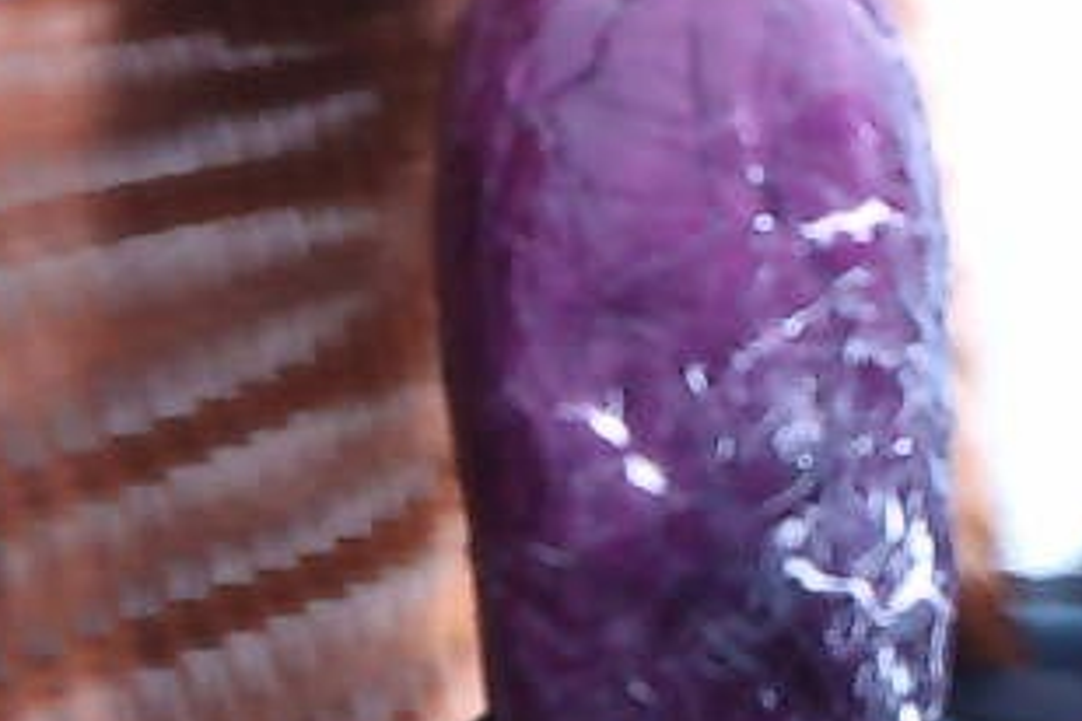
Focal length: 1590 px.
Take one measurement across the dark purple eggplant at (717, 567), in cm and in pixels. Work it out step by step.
Physical size ~ 3.1 cm
Endpoints: (478, 575), (950, 560)
Size in the image = sqrt((950 - 478)**2 + (575 - 560)**2) = 472 px
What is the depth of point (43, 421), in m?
0.19
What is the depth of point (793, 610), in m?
0.10
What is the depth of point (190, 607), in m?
0.20
